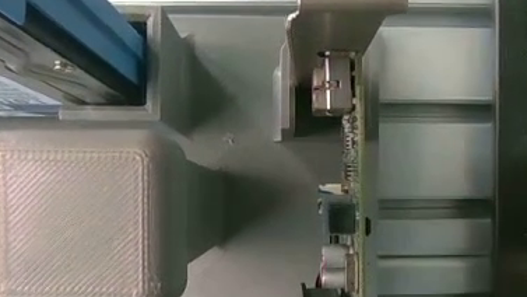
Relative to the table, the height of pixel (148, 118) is 4 cm.
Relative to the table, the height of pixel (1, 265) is 14 cm.
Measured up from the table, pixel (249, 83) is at 0 cm.
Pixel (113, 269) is 14 cm above the table.
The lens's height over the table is 22 cm.
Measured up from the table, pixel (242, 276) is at 0 cm.
